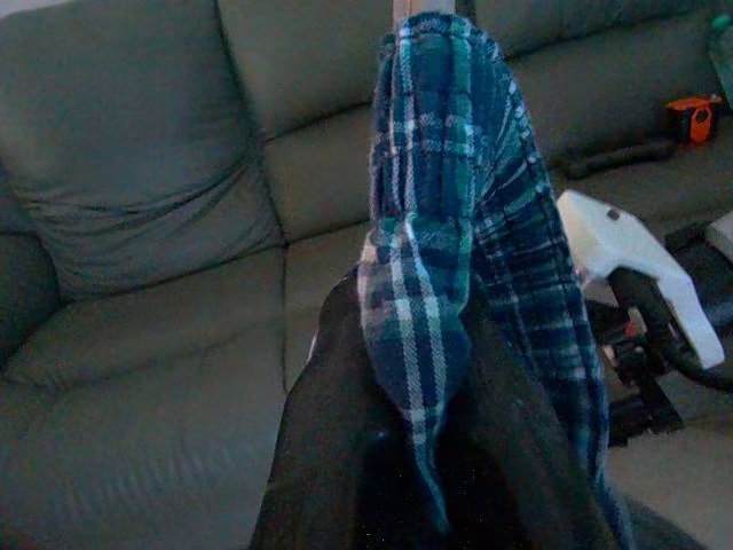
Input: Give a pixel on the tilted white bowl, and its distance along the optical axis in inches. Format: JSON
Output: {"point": null, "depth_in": null}
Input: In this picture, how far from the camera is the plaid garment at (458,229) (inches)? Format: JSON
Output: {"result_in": 2.6}
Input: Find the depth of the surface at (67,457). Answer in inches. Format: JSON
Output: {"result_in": 24.9}
